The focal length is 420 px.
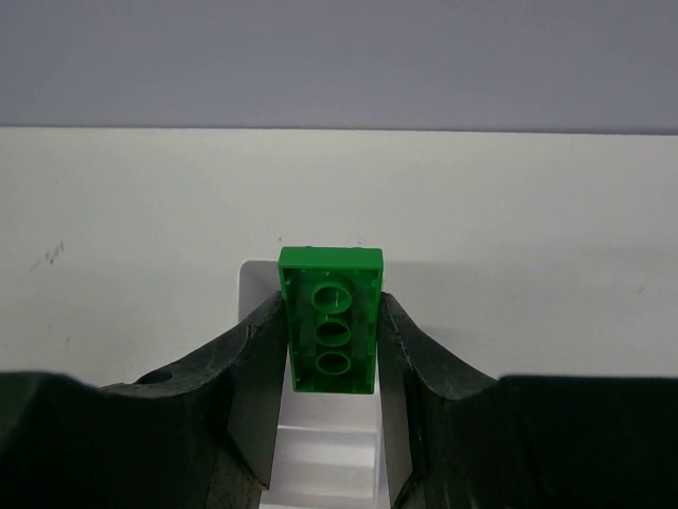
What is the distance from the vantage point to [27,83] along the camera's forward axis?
45.6cm

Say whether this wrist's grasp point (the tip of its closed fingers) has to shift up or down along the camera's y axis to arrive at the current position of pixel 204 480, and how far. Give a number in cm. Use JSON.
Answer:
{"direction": "down", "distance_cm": 1.9}

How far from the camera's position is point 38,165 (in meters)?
0.49

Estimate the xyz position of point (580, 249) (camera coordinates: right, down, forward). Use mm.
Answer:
(226, -3, 402)

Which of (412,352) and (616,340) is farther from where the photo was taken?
(616,340)

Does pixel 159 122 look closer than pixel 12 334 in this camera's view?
No

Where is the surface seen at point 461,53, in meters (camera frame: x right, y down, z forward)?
(0.105, -0.184, 0.382)

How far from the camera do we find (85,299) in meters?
0.41

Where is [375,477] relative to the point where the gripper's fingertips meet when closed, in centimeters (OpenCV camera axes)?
(2.7, 15.8, 17.5)

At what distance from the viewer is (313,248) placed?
0.422 feet

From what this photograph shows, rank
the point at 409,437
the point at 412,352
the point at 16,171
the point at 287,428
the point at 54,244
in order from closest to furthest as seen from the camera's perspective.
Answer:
the point at 409,437, the point at 412,352, the point at 287,428, the point at 54,244, the point at 16,171

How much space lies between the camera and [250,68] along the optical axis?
0.41 metres

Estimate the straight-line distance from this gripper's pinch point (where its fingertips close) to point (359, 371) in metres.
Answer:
0.03

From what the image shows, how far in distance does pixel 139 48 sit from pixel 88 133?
17.1 centimetres

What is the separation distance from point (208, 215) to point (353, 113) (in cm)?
19.4

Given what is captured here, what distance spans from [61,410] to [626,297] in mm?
444

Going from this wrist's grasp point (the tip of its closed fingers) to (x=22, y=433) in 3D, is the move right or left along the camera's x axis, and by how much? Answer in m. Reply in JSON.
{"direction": "left", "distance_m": 0.020}

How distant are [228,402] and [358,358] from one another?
7.9 cm

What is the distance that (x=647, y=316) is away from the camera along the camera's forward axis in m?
0.37

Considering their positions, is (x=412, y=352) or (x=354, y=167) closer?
(x=412, y=352)

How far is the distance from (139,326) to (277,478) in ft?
0.63

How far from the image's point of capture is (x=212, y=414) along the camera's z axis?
0.216 feet

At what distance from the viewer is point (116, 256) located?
434 millimetres

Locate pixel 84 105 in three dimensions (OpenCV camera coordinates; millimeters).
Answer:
(-307, -171, 481)

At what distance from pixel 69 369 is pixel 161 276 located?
0.383ft

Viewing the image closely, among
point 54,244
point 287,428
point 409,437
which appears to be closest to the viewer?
point 409,437

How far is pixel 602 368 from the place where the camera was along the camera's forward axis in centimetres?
35.4
